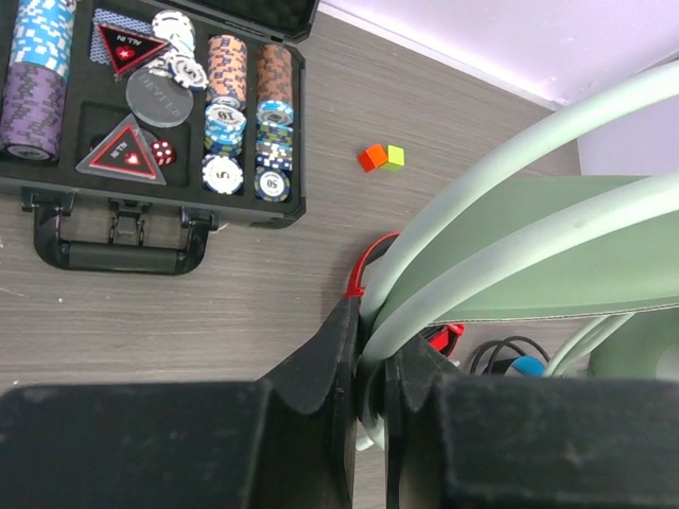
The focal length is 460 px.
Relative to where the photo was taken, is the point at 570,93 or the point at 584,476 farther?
the point at 570,93

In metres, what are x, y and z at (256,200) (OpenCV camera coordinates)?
(-0.083, -0.054, 0.475)

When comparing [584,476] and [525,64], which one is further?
[525,64]

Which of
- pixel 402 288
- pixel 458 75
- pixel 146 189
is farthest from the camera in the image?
pixel 458 75

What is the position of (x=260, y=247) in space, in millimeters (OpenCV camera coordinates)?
(-87, -8, 520)

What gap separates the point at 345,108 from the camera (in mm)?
618

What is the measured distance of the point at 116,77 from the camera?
1.404 ft

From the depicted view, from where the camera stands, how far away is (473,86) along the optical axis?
2.492 ft

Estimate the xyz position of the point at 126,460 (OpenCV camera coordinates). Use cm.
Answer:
(-1.5, 1.4, 3.3)

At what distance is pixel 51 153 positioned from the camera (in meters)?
0.392

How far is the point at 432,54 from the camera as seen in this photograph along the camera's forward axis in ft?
2.379

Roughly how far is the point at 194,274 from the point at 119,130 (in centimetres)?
15.0

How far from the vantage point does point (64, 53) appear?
409 mm

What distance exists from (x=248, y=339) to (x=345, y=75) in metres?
0.377

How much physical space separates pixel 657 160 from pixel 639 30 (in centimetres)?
22.4

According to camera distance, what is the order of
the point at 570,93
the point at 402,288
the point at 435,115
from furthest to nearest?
the point at 570,93 > the point at 435,115 > the point at 402,288

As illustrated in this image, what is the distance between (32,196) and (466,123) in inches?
23.27

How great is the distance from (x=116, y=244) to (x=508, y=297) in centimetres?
41.3

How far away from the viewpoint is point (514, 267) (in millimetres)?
81

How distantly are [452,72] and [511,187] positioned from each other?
2.306 ft

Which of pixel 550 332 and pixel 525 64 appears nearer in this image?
pixel 550 332

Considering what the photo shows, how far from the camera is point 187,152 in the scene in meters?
0.457

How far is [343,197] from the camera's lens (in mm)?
586
